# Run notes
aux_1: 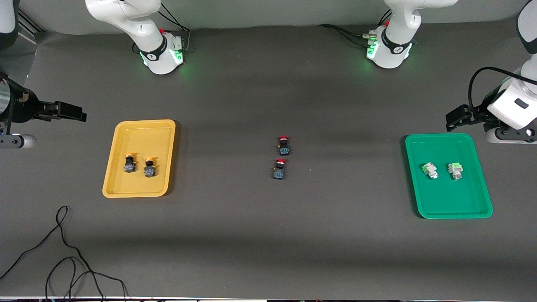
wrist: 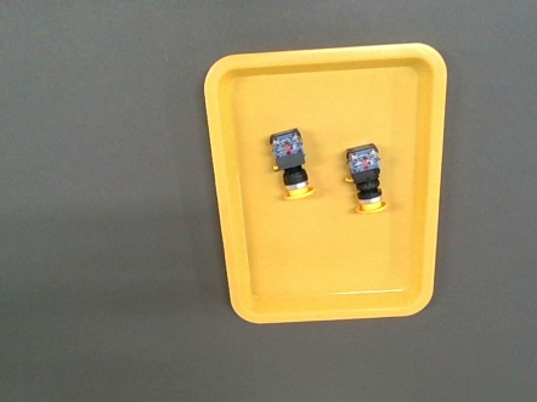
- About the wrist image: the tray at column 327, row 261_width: 10.5 in
